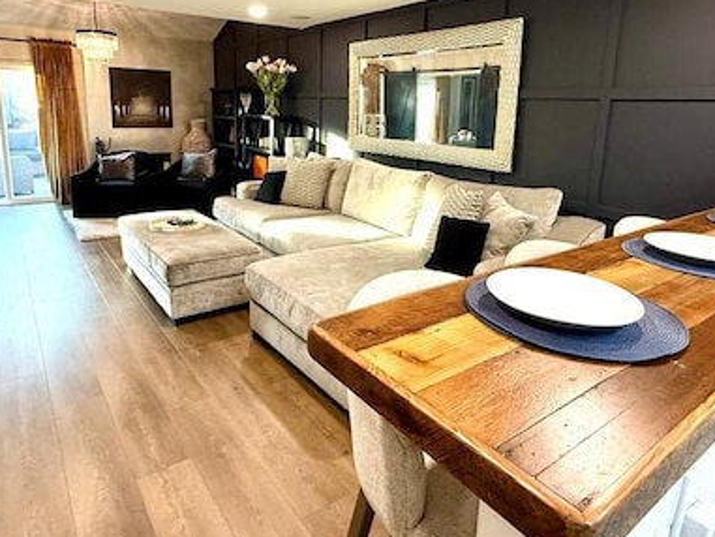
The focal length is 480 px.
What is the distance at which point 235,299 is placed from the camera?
130 inches

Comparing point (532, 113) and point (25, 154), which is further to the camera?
point (25, 154)

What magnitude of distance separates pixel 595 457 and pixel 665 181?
2.55 metres

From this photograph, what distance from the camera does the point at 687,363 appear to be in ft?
2.21

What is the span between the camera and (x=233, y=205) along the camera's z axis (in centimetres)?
438

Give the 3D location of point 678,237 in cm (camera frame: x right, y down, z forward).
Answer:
(76, -8, 115)

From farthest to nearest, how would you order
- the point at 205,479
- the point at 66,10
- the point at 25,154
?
1. the point at 25,154
2. the point at 66,10
3. the point at 205,479

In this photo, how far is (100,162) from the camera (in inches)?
229

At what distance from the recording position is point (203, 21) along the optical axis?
6.08 metres

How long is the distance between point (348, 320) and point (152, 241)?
2.87 metres

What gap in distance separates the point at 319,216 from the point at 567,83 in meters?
2.11

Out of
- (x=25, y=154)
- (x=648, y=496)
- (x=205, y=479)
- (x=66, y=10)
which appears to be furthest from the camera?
(x=25, y=154)

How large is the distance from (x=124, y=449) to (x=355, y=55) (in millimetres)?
3558

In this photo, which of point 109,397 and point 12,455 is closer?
point 12,455

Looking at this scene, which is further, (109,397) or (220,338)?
(220,338)

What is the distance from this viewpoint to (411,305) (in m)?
0.83

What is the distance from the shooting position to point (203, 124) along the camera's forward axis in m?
6.96

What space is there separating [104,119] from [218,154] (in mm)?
1754

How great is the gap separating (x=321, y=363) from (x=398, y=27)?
3.79m

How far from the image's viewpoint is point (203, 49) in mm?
6799

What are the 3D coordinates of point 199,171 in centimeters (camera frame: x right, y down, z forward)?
(-202, -128, 601)

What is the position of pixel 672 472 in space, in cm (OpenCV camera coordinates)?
(31, 20, 52)

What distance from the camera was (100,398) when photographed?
240 cm
